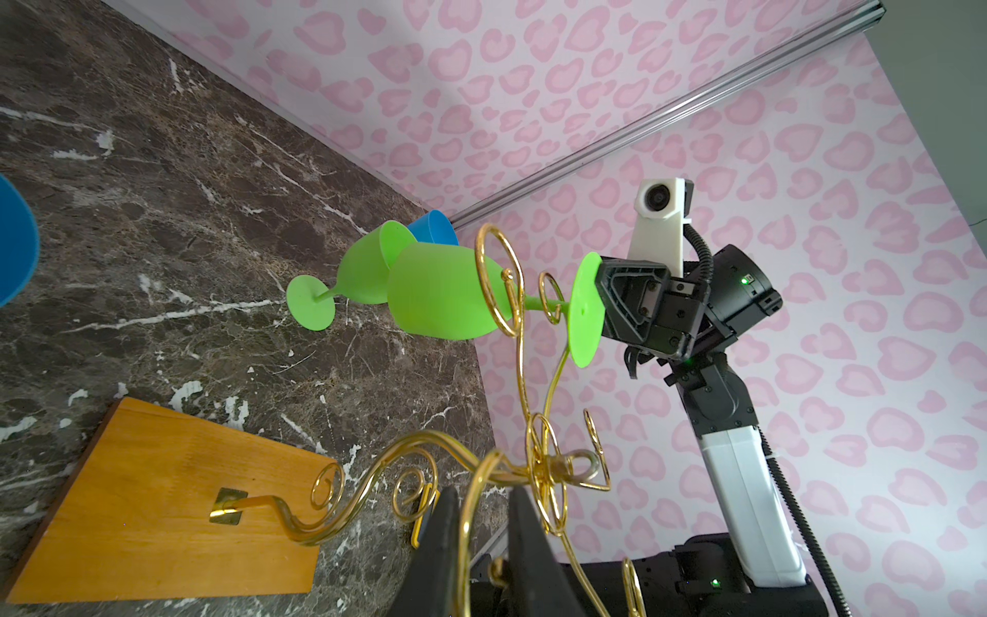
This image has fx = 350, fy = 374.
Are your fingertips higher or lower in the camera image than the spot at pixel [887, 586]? Higher.
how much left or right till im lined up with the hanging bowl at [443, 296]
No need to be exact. Left 3 centimeters.
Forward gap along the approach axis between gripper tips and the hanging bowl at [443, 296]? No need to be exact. Roughly 18 centimeters.
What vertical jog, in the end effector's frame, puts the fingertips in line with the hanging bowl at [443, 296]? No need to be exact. Down 3 centimeters.
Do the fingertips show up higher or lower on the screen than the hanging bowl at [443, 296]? Lower.
